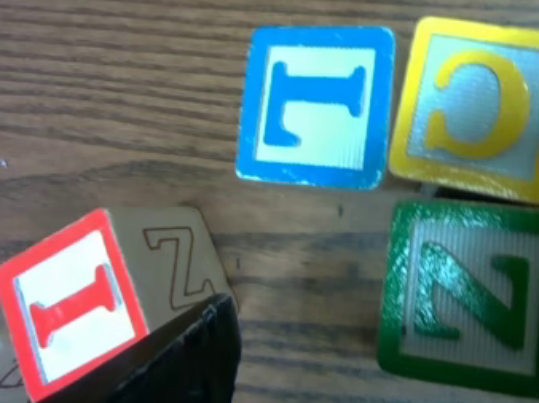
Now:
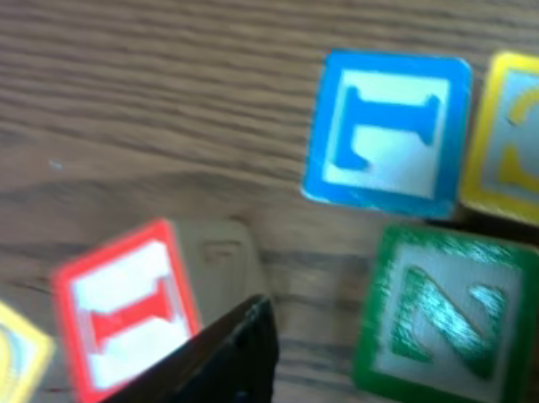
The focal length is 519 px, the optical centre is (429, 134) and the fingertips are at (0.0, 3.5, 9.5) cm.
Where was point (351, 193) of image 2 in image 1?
[283, 170]
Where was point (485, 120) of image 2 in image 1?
[412, 87]
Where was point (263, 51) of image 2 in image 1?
[204, 34]
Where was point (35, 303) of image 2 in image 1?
out of view
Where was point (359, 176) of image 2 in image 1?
[290, 151]
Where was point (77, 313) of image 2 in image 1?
[20, 308]
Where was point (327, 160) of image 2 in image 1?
[257, 138]
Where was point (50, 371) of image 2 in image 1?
out of view
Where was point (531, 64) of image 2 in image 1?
[454, 27]
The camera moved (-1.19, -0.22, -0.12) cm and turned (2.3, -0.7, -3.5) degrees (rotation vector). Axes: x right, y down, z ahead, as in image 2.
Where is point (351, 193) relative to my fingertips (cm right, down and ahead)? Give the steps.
Same point in image 1: (283, 170)
Lens distortion: small
Without the rotation = (283, 170) rotated by (-2.3, 0.7, 3.5) degrees = (287, 182)
Shift in x = 287 − 351 = -64 px
Pixels from centre = 287 − 429 = -142 px
Depth = (focal length × move right − pixels from centre × move ahead) / shift = (519 × (-1.19) − (-142) × (-0.12)) / (-64) = (-617.61 − 17.04) / (-64) = -634.65 / (-64) = 9.9 cm
Right of the camera = (x − centre x) × depth / focal length = (351 − 429) × 9.9 / 519 = -1.5 cm
Down from the camera = (y − centre y) × depth / focal length = (193 − 134) × 9.9 / 519 = 1.1 cm
From the fingertips = (right, down, depth) − fingertips = (-1.5, 1.1, 9.9) − (0.0, 3.5, 9.5) = (-1.5, -2.4, 0.4) cm
Is that point where the fingertips would close? no
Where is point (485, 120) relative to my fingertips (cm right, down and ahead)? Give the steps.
Same point in image 1: (412, 87)
Lens distortion: small
Without the rotation = (412, 87) rotated by (-2.3, 0.7, 3.5) degrees = (421, 107)
Shift in x = 421 − 485 = -64 px
Pixels from centre = 421 − 429 = -8 px
Depth = (focal length × move right − pixels from centre × move ahead) / shift = (519 × (-1.19) − (-8) × (-0.12)) / (-64) = (-617.61 − 0.96) / (-64) = -618.57 / (-64) = 9.7 cm
Right of the camera = (x − centre x) × depth / focal length = (485 − 429) × 9.7 / 519 = 1.0 cm
Down from the camera = (y − centre y) × depth / focal length = (120 − 134) × 9.7 / 519 = -0.3 cm
From the fingertips = (right, down, depth) − fingertips = (1.0, -0.3, 9.7) − (0.0, 3.5, 9.5) = (1.0, -3.8, 0.2) cm
Is that point where the fingertips would close? no
